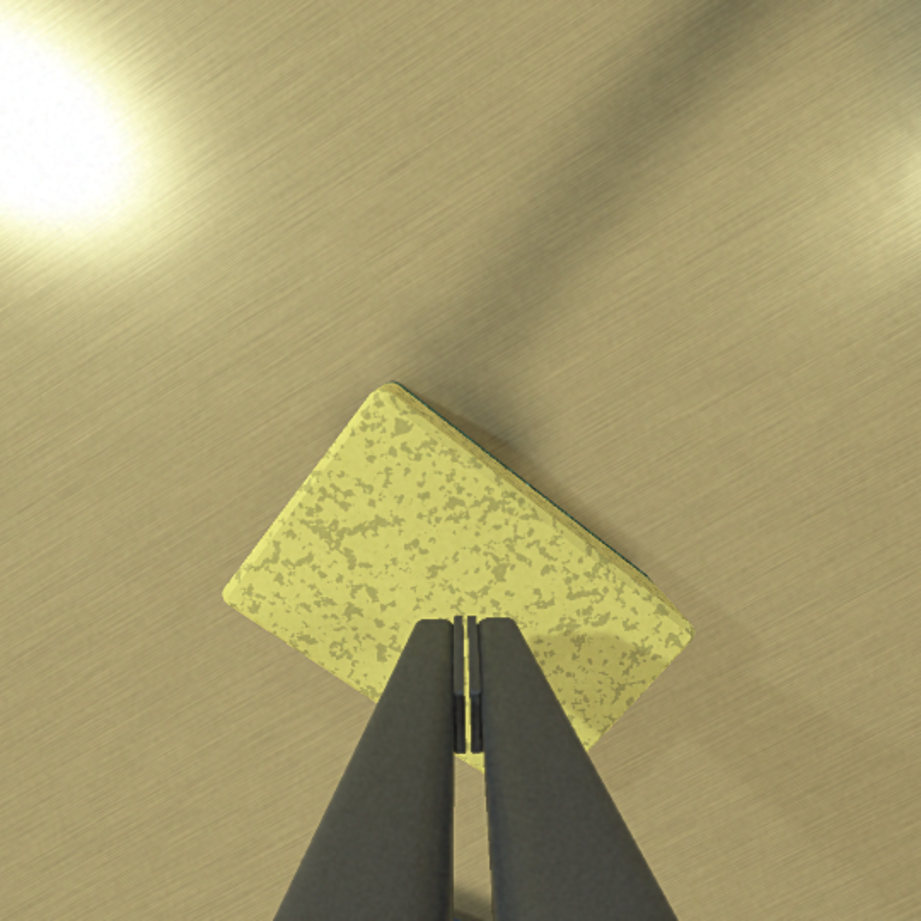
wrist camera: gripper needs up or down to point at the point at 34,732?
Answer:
down
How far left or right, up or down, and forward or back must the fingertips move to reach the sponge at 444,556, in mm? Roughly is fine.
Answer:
5 to the left, then 8 up, then 23 forward
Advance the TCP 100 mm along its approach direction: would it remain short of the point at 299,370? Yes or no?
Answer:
no
